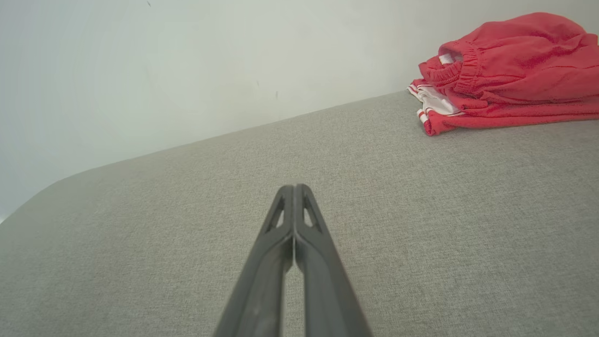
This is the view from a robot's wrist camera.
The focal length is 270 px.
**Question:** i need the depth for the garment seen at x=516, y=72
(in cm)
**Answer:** 27

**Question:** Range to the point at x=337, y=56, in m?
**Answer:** 0.58

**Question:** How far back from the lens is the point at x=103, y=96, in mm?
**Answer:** 662

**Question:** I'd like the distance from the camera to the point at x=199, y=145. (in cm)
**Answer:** 48

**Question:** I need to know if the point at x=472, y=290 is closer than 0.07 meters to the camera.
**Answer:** no

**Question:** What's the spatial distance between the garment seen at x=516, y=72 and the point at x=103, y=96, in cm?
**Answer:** 81

